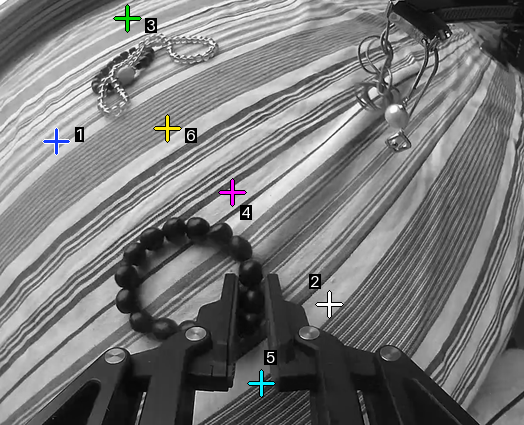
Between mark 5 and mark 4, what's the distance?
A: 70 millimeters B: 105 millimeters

B

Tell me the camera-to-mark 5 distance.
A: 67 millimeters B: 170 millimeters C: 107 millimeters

C

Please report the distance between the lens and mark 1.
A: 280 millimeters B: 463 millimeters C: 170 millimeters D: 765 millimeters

C

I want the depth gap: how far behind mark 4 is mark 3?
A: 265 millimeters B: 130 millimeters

B

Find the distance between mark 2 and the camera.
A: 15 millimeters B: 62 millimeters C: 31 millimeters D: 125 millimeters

D

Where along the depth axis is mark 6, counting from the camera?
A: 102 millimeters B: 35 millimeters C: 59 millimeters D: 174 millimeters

D

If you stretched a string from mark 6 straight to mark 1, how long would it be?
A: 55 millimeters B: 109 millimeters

B

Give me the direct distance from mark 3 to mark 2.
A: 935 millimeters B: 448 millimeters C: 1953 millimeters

B

